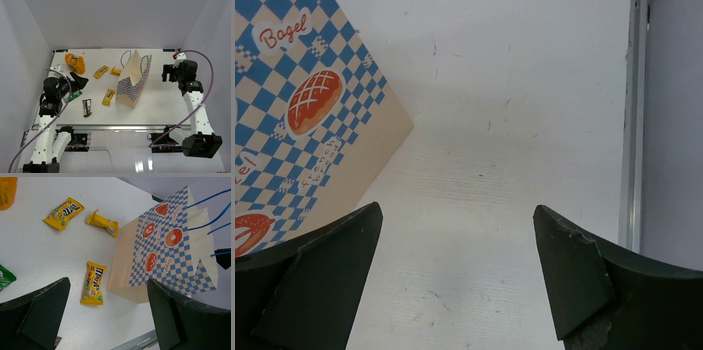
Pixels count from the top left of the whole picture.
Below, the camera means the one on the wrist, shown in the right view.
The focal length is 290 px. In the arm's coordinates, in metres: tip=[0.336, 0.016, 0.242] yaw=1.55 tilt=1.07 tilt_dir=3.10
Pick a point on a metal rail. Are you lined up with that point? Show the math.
Metal rail: at (634, 124)
Going straight down, the gripper lands at: (458, 222)
Gap right in the image ≈ 0.252 m
Gap up in the image ≈ 0.142 m
Image right, in the arm's axes = (cos(yaw), sin(yaw)) = (cos(1.55), sin(1.55)) = (0.021, 1.000)
Image up, in the arm's axes = (-sin(yaw), cos(yaw)) = (-1.000, 0.021)
Move = gap right * image right + gap up * image up = 0.252 * (0.021, 1.000) + 0.142 * (-1.000, 0.021) = (-0.137, 0.255) m
New position = tip + move = (0.336, 0.016) + (-0.137, 0.255) = (0.199, 0.271) m
Distance to move = sqrt((-0.137)^2 + 0.255^2) = 0.289 m
Lined up (within 0.02 m)? 0.289 >= 0.02, so no
